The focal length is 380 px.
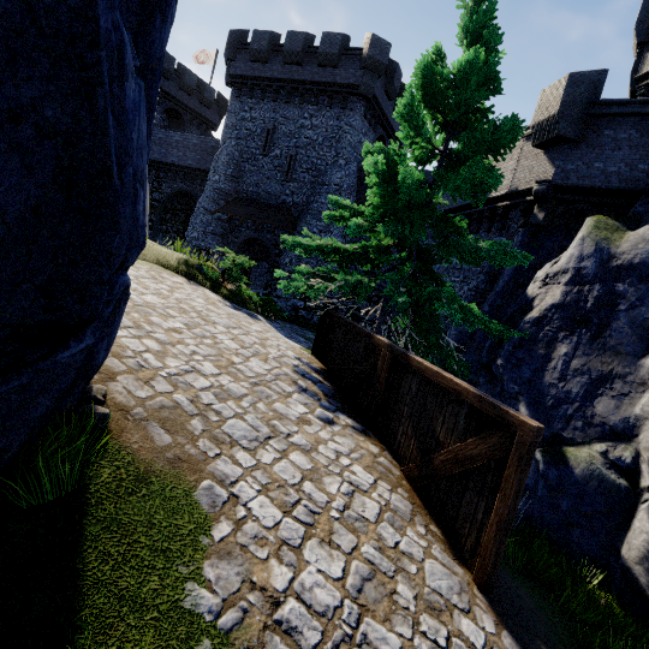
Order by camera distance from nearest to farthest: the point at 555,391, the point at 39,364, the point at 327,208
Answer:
the point at 39,364
the point at 555,391
the point at 327,208

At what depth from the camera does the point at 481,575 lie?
168 inches

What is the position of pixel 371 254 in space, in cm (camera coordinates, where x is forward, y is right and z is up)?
(971, 123, 182)

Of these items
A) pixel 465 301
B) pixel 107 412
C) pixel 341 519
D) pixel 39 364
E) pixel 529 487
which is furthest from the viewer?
pixel 465 301

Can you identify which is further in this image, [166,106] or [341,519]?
[166,106]

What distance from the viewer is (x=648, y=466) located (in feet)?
22.3

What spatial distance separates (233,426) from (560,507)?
6565mm

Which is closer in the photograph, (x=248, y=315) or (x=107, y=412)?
(x=107, y=412)

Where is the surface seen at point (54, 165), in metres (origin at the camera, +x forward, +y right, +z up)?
(1.69, -1.16, 0.69)

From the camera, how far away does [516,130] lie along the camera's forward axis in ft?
26.7

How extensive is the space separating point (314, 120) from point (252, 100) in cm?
503

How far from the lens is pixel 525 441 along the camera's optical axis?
13.1ft

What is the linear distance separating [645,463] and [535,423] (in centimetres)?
491

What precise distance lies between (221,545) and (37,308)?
2600mm

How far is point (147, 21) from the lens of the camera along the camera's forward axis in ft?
8.72

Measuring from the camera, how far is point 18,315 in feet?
6.66

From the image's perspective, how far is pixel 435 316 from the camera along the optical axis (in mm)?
9664

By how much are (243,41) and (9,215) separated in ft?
99.3

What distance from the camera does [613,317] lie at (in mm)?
8335

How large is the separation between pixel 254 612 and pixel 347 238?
22.5 m

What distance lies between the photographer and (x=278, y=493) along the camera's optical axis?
438 centimetres

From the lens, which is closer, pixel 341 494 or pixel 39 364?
pixel 39 364

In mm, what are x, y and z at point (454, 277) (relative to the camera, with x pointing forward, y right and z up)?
(17822, 6211, 2293)
